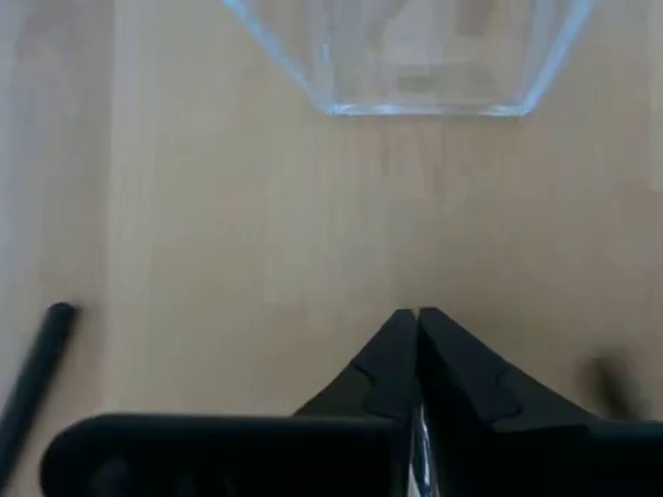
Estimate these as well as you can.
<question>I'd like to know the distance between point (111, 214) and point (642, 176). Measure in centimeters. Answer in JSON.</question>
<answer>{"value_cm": 14.2}</answer>
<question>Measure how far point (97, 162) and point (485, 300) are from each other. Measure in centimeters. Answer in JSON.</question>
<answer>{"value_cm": 11.6}</answer>
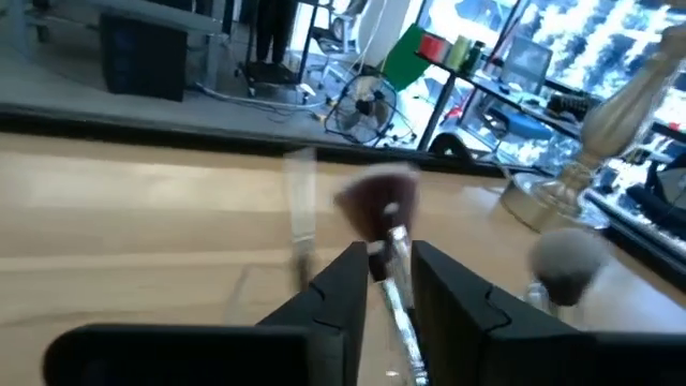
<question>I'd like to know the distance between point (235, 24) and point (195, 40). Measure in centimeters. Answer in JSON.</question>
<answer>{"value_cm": 46.5}</answer>
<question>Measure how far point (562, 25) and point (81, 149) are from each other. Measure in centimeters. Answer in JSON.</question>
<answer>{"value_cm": 394.7}</answer>
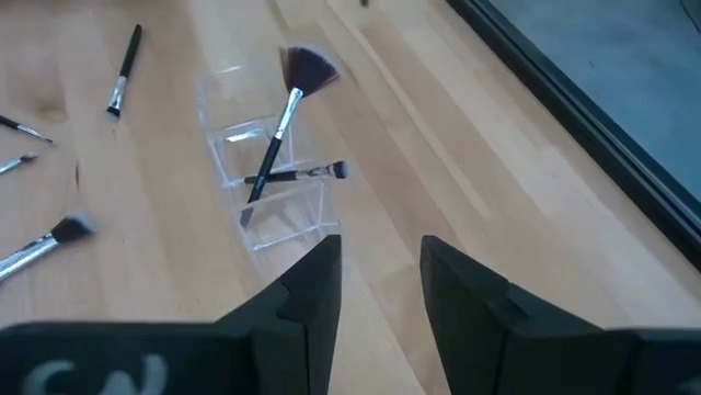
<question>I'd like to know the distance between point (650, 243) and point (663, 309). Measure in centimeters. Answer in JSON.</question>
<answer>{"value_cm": 6.3}</answer>
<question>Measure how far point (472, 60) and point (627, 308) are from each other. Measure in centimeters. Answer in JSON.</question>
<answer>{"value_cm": 31.2}</answer>
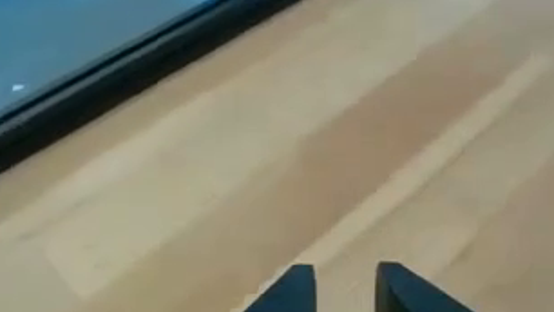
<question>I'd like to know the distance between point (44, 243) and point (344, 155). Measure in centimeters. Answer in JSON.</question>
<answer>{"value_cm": 14.4}</answer>
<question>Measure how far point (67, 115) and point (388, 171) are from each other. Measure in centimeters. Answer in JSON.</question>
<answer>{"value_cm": 17.1}</answer>
